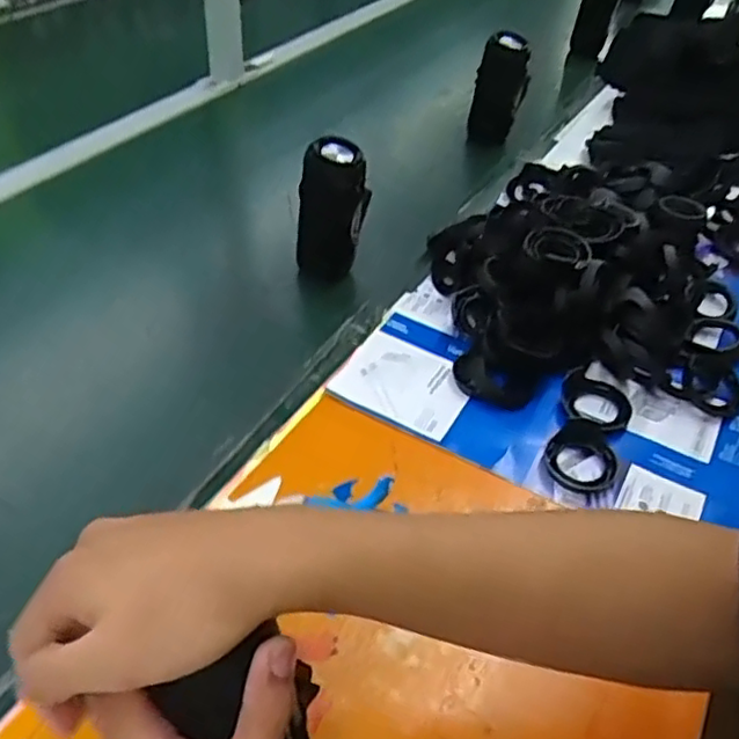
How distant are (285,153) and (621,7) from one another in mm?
712

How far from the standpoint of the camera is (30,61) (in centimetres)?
148.0

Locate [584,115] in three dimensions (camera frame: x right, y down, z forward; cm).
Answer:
(31.8, -37.7, 108.6)

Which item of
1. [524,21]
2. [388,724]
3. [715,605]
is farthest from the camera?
[524,21]

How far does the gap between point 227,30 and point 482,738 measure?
1122 mm

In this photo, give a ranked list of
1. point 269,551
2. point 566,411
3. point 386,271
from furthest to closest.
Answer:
1. point 386,271
2. point 566,411
3. point 269,551

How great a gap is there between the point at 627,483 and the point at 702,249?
16.25 inches

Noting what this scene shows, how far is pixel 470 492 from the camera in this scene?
0.602m

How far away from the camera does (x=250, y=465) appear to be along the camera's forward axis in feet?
2.017

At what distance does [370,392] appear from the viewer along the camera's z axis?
0.678 meters

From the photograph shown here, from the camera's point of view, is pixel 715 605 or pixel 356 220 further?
pixel 356 220

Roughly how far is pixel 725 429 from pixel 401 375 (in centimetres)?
30.2

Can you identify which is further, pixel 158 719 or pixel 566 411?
pixel 566 411

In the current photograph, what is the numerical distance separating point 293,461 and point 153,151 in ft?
3.211

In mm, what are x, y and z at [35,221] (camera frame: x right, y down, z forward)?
(-672, -297, 1474)

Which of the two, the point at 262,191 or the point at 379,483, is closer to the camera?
the point at 379,483

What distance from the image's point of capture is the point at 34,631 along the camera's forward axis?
33.5cm

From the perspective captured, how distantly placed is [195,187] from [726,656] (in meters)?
1.287

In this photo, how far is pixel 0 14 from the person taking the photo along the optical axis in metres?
1.450

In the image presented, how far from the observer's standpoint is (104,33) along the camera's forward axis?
5.072 feet

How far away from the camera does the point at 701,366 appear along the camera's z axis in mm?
695

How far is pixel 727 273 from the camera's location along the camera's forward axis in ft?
2.768

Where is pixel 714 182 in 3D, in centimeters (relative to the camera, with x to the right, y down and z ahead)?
(46.1, -25.0, 98.0)
